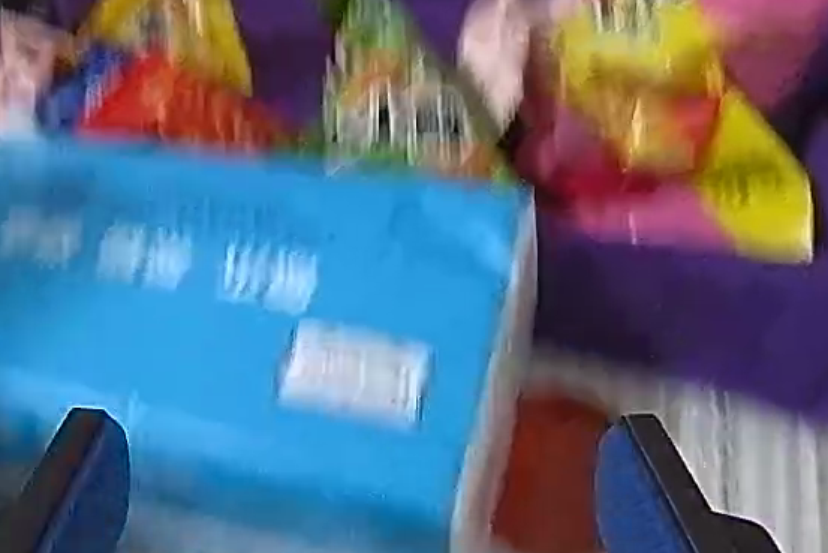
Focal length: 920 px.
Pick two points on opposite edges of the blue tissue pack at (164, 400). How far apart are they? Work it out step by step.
Actual size ≈ 9.1 cm
Endpoints: (138, 540), (210, 154)
Size in pixels = √((210 - 138)² + (540 - 154)²) = 393 px
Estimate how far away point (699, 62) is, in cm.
21.8
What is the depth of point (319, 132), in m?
0.247
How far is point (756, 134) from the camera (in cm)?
21.4
